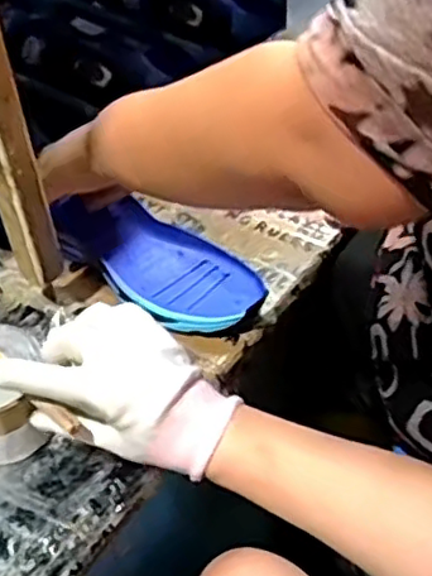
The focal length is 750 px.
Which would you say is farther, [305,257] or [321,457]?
[305,257]

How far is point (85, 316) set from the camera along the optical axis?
0.458 metres

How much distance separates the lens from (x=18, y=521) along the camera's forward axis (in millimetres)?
454

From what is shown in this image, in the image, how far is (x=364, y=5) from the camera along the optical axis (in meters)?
0.359

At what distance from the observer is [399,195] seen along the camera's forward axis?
0.378 meters

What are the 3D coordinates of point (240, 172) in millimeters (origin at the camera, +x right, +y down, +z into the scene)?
(13, -61, 414)

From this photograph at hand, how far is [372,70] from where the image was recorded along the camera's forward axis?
352 mm

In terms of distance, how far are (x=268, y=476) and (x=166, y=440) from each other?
6.6cm

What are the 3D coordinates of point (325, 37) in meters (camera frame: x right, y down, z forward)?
(0.051, -0.115, 0.365)

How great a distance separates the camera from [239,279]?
0.590 m

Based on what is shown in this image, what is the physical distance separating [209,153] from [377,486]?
8.12 inches

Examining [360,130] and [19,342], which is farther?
[19,342]

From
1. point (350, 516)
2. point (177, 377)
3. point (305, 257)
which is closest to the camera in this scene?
point (350, 516)

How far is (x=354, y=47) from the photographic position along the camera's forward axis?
35.5 centimetres

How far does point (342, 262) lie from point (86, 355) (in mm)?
260

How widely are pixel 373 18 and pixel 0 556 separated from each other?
35.7cm

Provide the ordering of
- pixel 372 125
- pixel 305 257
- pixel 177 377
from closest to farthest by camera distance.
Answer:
pixel 372 125
pixel 177 377
pixel 305 257

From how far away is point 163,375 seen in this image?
447 millimetres

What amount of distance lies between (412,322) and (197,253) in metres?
0.178

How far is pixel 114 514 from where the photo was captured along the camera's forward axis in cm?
46.8

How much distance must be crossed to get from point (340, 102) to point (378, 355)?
0.883 feet

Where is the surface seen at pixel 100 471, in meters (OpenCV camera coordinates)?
(-0.077, 0.122, 0.483)

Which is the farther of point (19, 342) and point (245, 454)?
point (19, 342)
